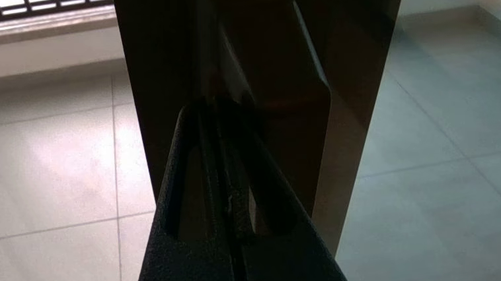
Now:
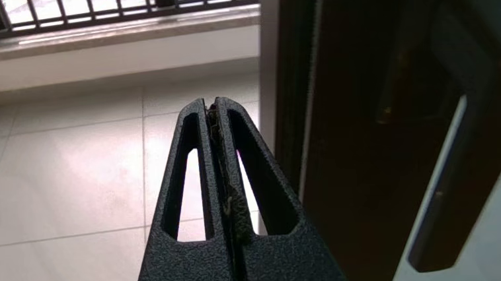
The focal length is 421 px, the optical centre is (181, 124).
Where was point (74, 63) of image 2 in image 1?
[40, 52]
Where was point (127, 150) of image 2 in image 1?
[97, 140]
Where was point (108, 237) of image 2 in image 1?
[80, 230]
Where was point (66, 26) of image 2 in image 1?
[30, 13]
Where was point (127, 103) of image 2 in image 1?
[97, 92]
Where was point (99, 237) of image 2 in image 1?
[71, 230]
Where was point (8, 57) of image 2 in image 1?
out of view
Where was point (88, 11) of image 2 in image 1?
out of view
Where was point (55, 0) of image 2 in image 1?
out of view
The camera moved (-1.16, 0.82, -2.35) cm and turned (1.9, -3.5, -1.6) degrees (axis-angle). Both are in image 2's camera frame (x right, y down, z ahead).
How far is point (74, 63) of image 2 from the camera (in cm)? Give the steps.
In image 1: (40, 52)
Lens distortion: small
Without the rotation = (40, 52) rotated by (-1.9, 3.5, 1.6) degrees = (71, 64)
Parallax in x = 71 - 74 = -3 px, too small to triangulate
Depth by eye ~ 191.0 cm
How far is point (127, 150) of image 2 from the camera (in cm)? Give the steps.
In image 1: (97, 140)
Lens distortion: small
Without the rotation = (97, 140) rotated by (-1.9, 3.5, 1.6) degrees = (123, 152)
Parallax in x = 123 - 127 = -4 px, too small to triangulate
Depth by eye ~ 166.7 cm
